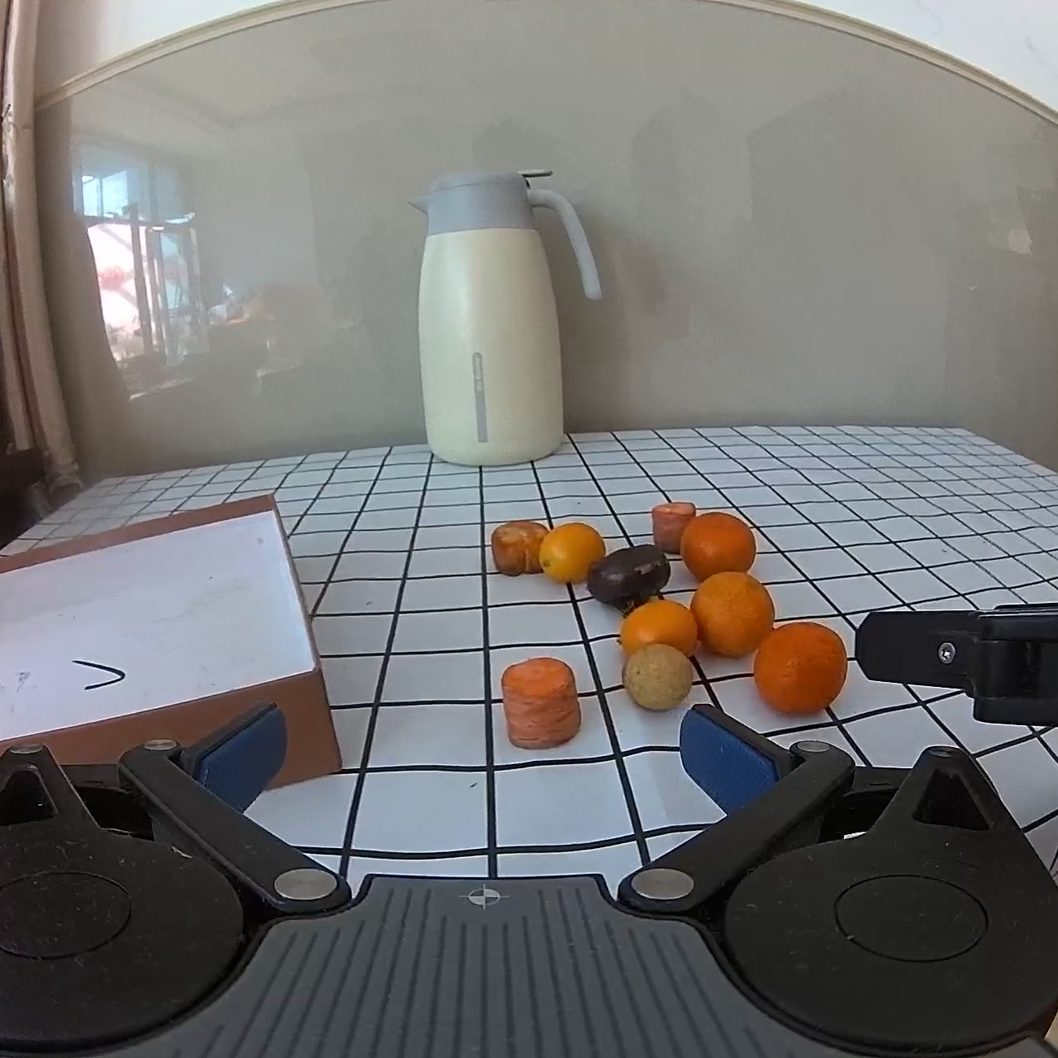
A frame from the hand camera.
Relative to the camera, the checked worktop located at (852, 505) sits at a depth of 0.415 m.
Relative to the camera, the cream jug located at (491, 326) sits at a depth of 0.495 m.
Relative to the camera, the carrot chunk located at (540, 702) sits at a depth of 0.214 m.
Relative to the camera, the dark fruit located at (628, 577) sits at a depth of 0.289 m.
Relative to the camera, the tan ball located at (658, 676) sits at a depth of 0.224 m.
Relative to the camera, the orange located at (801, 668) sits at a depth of 0.210 m.
